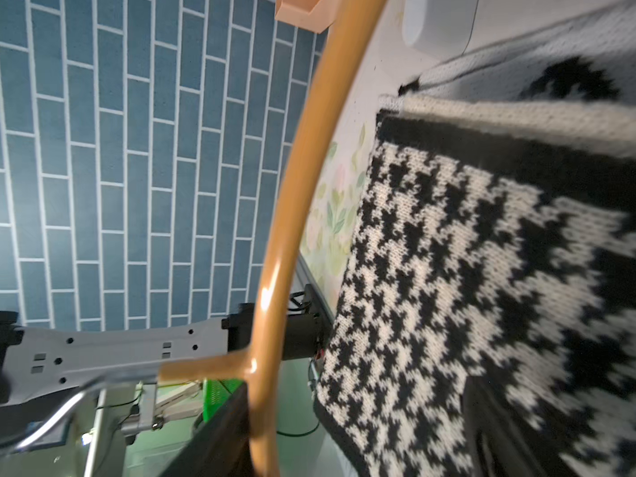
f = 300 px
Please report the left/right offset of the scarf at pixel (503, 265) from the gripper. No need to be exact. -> 7cm to the right
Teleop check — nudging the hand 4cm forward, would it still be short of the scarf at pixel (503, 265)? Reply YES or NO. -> YES
